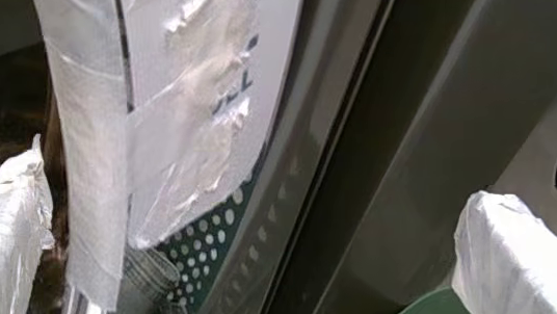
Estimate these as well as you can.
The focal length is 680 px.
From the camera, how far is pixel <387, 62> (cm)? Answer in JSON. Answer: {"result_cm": 27.2}
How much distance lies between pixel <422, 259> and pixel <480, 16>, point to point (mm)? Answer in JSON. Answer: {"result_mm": 182}
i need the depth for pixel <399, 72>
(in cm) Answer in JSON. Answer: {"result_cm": 27.3}
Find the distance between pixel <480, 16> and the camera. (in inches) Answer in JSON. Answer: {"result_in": 10.2}
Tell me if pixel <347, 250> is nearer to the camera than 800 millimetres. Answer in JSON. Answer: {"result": true}
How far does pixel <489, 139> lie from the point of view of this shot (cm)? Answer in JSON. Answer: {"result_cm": 33.0}
